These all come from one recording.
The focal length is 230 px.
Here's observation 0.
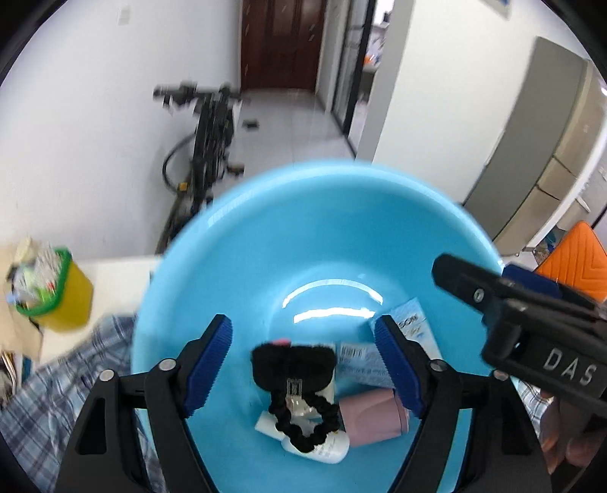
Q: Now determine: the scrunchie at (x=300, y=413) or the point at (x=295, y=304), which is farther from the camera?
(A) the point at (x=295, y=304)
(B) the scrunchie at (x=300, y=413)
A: A
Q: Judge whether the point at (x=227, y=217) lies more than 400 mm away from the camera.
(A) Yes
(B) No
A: B
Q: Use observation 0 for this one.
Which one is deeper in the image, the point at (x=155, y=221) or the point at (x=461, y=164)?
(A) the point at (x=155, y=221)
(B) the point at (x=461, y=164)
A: B
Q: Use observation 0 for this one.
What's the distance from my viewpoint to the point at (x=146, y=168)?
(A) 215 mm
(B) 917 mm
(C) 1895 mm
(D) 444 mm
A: B
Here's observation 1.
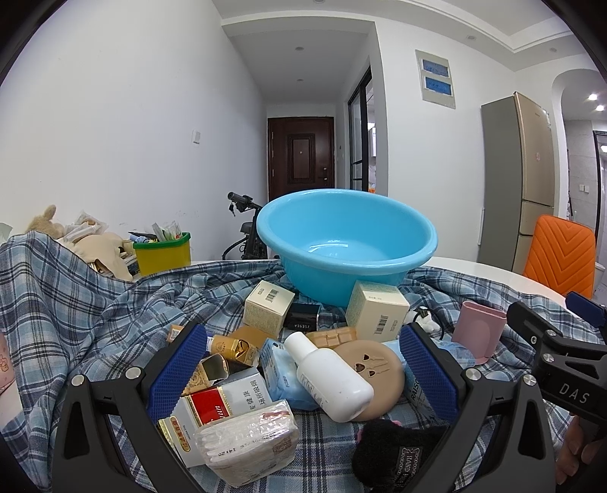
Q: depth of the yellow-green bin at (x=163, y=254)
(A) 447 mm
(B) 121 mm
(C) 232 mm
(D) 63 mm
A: A
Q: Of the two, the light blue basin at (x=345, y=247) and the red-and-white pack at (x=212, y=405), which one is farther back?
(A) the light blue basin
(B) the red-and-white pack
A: A
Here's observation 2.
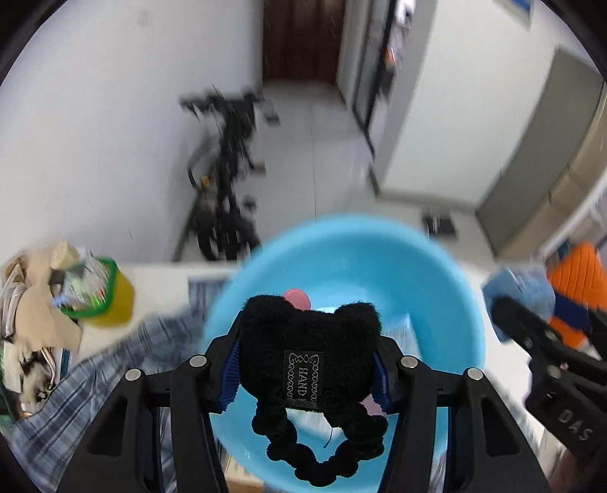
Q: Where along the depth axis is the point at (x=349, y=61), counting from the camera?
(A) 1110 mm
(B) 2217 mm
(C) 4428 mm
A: B
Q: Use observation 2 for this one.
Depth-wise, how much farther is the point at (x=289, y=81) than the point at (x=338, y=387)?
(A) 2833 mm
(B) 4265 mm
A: A
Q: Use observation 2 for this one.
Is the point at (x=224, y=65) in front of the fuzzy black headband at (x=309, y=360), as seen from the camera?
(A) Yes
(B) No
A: B
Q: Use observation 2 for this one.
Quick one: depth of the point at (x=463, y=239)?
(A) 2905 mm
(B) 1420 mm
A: B
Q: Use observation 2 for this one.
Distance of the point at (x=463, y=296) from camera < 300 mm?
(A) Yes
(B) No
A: A
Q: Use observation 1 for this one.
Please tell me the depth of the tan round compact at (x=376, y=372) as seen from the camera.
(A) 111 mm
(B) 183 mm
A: B
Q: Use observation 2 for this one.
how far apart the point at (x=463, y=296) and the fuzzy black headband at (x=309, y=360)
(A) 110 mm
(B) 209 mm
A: B
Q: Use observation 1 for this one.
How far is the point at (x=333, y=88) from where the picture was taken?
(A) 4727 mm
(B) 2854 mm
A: B
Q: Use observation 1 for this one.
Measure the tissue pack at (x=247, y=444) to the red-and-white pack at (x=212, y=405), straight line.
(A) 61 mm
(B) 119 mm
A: A
